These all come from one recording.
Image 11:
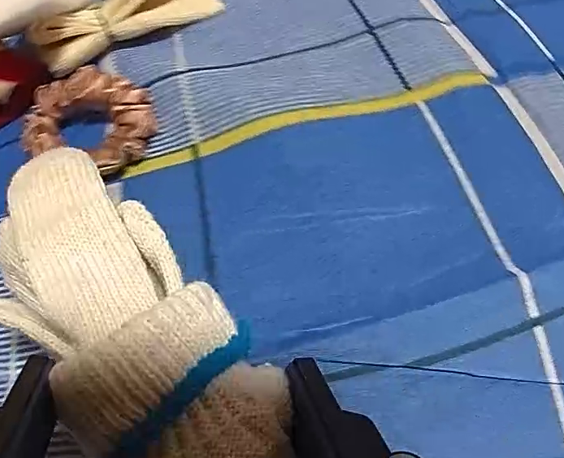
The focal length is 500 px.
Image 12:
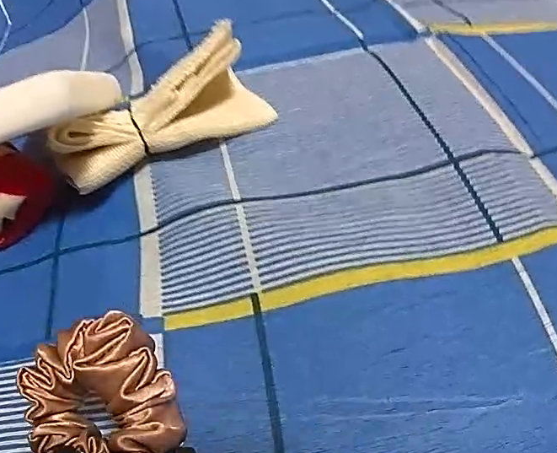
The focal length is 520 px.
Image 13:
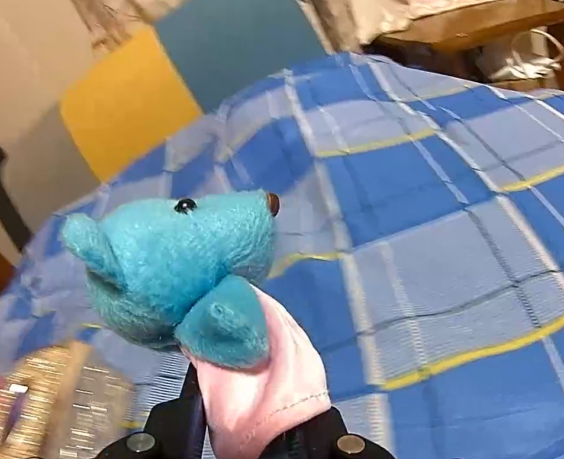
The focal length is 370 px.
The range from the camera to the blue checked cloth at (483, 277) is 26.5 cm.
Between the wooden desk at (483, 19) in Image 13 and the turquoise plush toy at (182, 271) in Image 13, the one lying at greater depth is the wooden desk.
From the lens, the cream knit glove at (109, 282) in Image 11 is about 11.0 cm away.
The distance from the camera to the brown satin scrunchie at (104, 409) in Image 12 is 11.8 cm.
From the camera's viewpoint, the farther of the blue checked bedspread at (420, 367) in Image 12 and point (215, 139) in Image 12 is point (215, 139) in Image 12.
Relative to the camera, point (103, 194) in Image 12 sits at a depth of 22.5 cm.
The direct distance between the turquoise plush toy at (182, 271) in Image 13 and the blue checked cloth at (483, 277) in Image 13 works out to 25.5 cm.
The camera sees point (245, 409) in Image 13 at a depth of 8.8 cm.
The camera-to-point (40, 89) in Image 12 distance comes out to 16.6 cm.
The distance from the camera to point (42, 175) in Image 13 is 100.2 cm.
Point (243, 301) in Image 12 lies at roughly 17.6 cm from the camera.
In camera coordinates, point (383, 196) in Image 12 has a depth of 20.3 cm.
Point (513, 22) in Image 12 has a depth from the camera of 29.7 cm.
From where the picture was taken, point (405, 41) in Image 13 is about 77.5 cm away.
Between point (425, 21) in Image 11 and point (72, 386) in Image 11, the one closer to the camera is point (72, 386) in Image 11.
